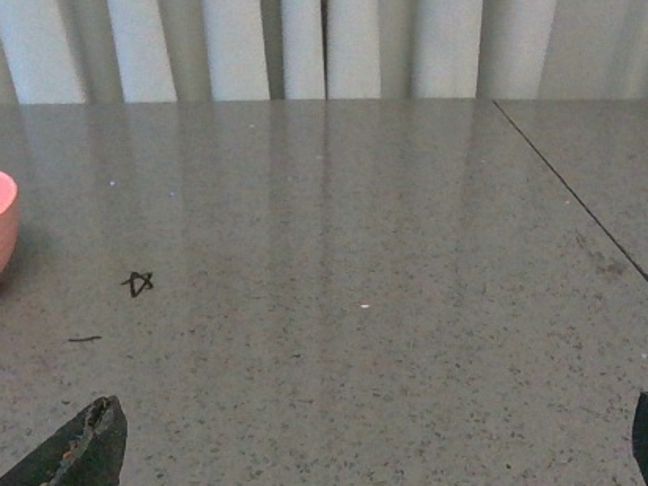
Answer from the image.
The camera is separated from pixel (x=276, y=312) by 34.9 cm.
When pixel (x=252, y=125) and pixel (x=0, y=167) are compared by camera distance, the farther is pixel (x=252, y=125).
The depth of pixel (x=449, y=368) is 30.5 cm.
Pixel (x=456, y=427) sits 27.0 cm from the camera.
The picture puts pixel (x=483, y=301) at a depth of 35.9 cm.
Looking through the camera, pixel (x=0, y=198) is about 37.0 cm away.
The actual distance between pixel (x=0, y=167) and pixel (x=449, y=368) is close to 44.8 cm.
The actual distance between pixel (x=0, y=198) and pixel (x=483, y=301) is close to 29.1 cm.
